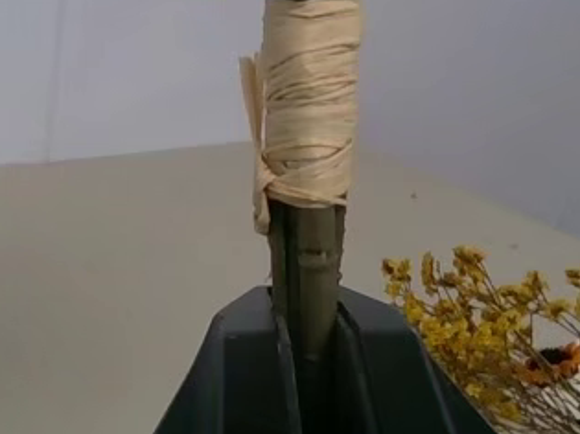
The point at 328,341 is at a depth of 8.3 cm.
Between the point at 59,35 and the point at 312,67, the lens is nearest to the point at 312,67.
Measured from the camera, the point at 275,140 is 8.1 cm away.
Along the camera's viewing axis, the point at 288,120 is 8.0 cm out.
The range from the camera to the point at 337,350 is 8.1 cm.
